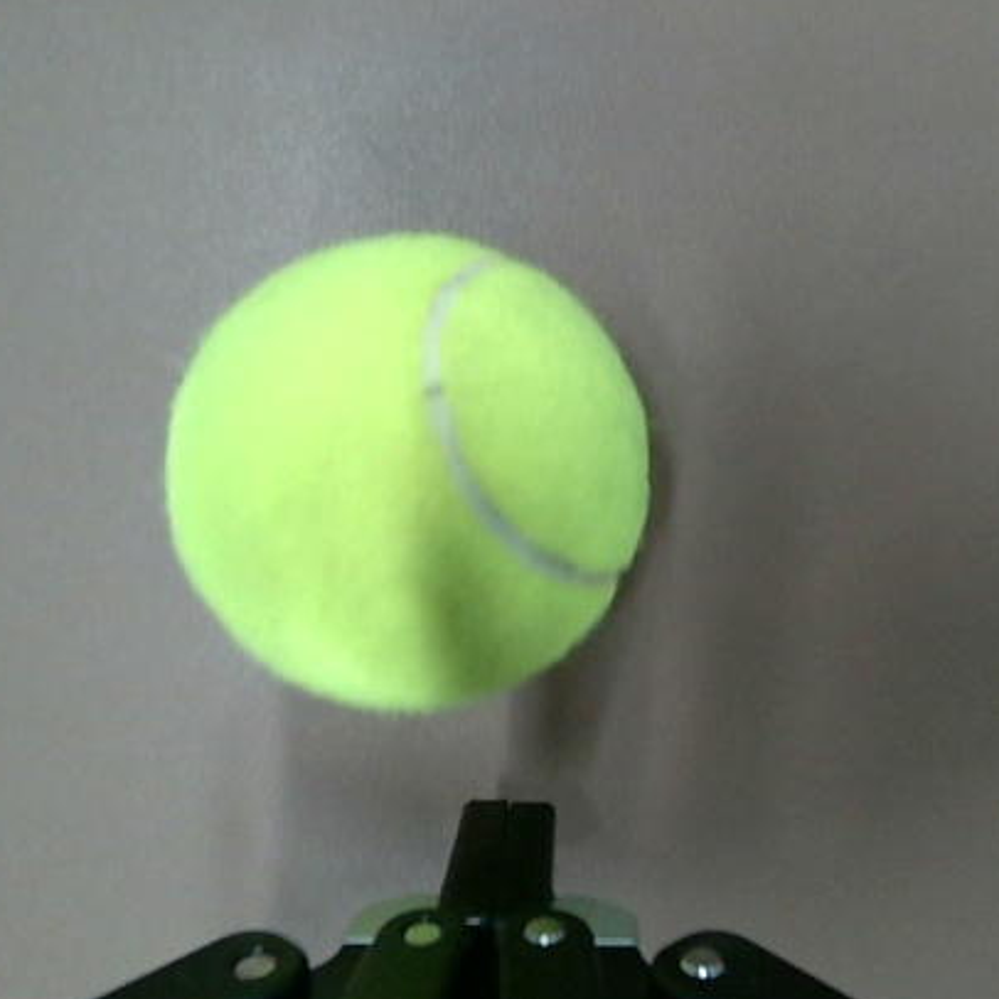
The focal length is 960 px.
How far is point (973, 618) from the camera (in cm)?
17.4
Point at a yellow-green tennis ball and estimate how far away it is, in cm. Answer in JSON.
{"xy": [407, 485], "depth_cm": 11.9}
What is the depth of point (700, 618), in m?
0.17
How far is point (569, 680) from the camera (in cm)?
17.4
